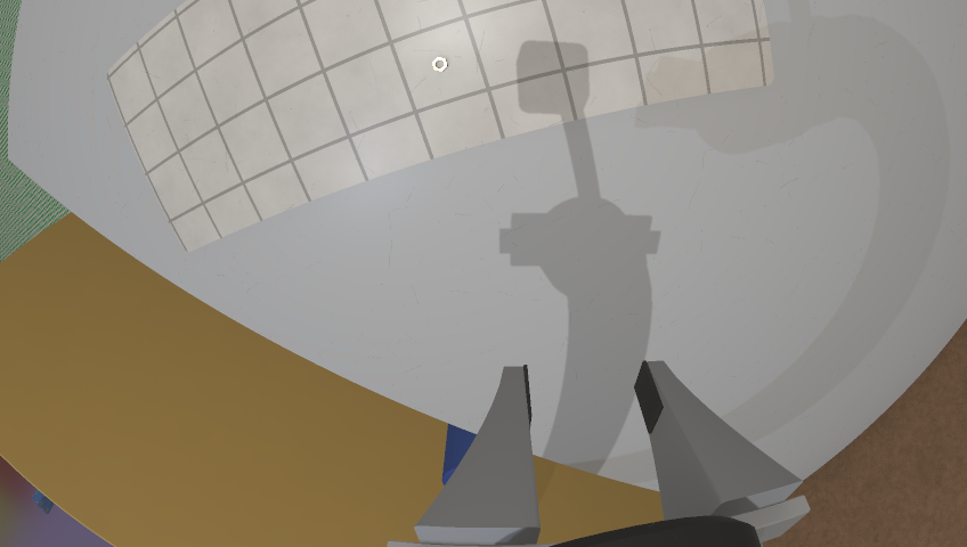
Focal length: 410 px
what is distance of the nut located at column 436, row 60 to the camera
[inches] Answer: 10.2
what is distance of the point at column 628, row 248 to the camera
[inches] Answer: 13.3
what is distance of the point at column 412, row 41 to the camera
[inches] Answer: 10.1
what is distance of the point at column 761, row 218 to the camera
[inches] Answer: 12.5
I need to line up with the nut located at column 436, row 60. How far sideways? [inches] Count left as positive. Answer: 2.8
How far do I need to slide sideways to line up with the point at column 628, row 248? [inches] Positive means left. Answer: -3.4
